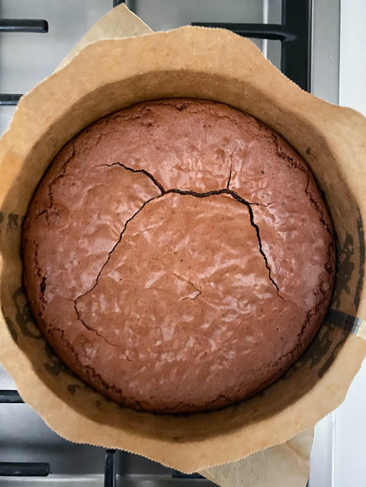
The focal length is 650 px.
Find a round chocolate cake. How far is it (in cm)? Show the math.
Position in the image: (179, 255)
Edge pixels: (144, 104), (210, 408)
Span in the image = √((210 - 144)² + (408 - 104)²) = 311 px
Actual span ≈ 22.0 cm
Distance from the camera = focal length × actual span / span in the image = 650 × 22.0 / 311 = 46.0 cm
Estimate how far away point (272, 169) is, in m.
0.47
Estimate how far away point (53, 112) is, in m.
0.44
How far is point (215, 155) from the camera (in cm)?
46.1
